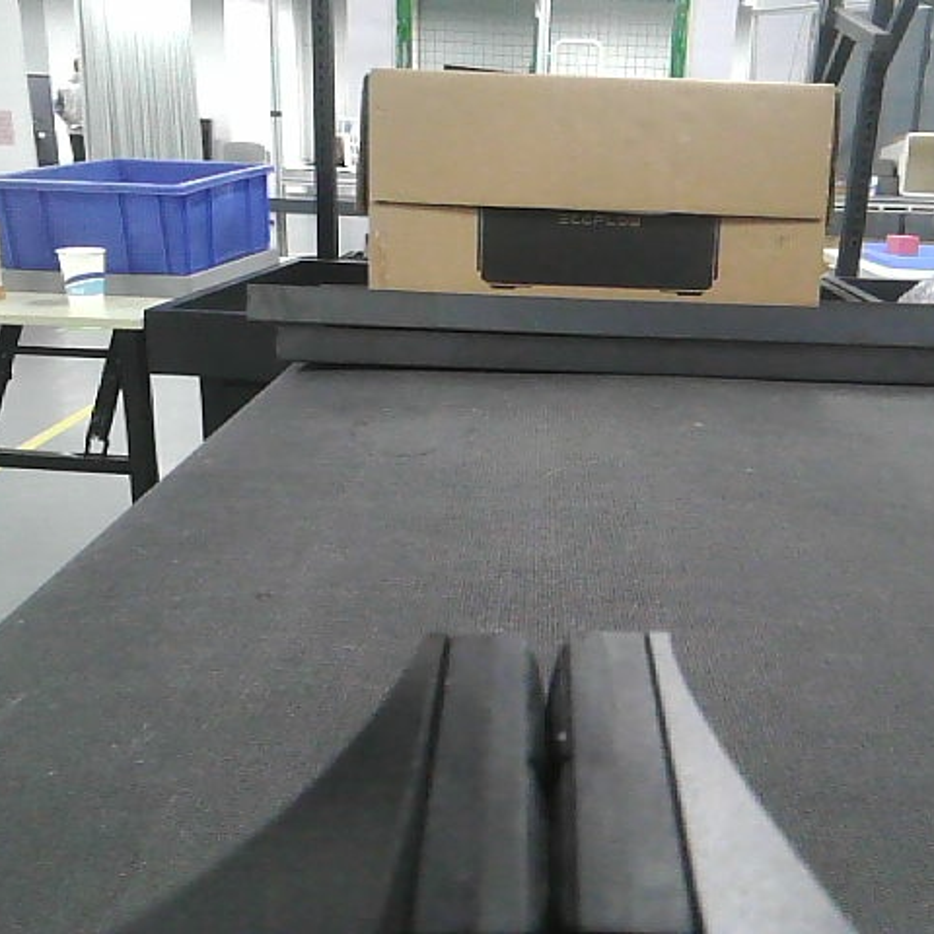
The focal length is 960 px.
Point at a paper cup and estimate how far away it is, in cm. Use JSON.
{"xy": [80, 269], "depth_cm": 137.2}
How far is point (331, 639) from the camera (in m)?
0.460
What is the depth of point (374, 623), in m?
0.475
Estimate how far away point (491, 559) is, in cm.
55.1
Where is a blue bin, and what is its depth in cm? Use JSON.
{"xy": [129, 215], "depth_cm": 143.4}
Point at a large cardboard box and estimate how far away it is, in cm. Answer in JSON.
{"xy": [602, 185], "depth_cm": 93.0}
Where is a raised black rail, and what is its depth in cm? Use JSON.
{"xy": [707, 331], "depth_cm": 93.9}
